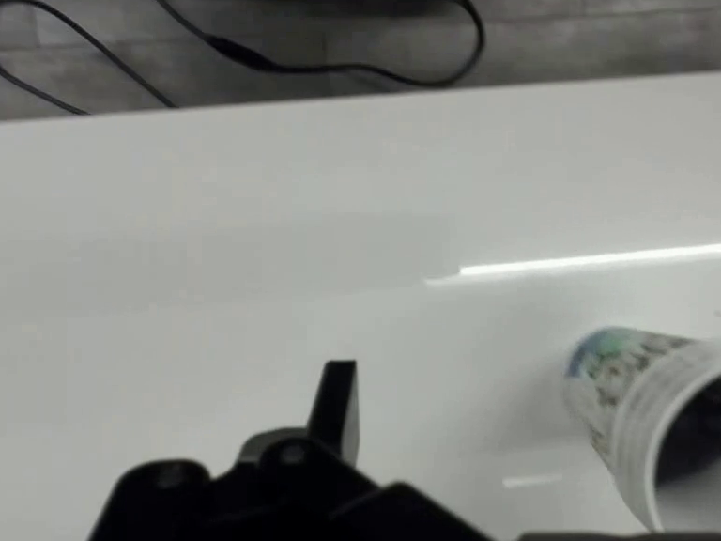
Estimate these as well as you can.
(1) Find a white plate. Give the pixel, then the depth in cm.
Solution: This photo doesn't show any white plate.
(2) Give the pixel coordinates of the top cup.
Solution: <621, 375>
